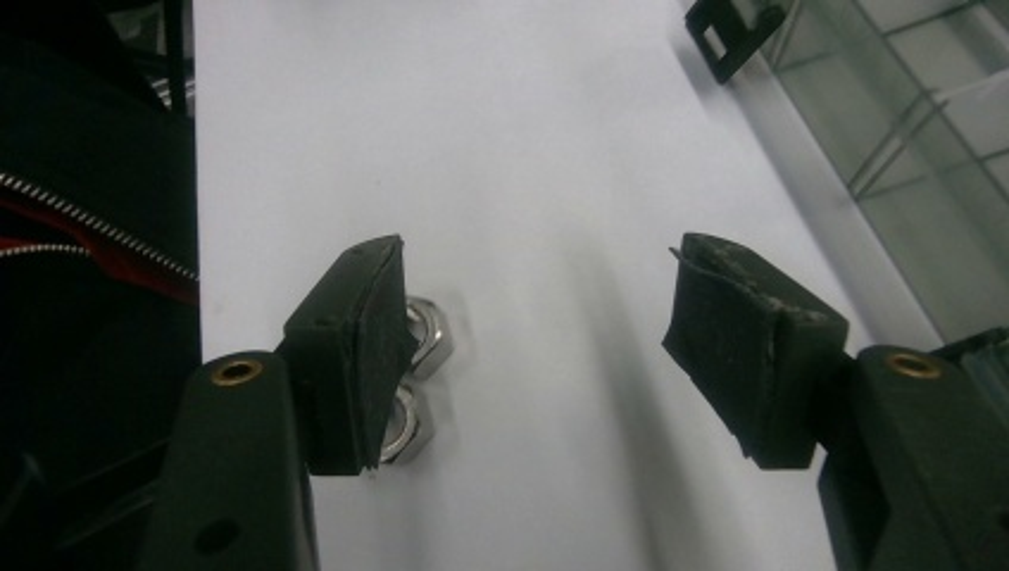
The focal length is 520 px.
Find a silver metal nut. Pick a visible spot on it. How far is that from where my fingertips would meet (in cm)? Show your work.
Where the fingertips would meet: pixel (544, 315), depth ~ 11.2 cm
Silver metal nut: pixel (429, 327), depth ~ 13.9 cm
Forward = object depth - fingertip depth = 13.9 - 11.2 = 2.7 cm
Right of the fingertips ~ -2.9 cm
Down from the fingertips ~ 0.5 cm
Straight-line distance = sqrt(forward**2 + right**2 + down**2) = sqrt(2.7**2 + (-2.9)**2 + 0.5**2) = 4.0 cm
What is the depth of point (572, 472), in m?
0.131
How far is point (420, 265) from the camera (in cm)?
16.0
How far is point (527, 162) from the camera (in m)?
0.166
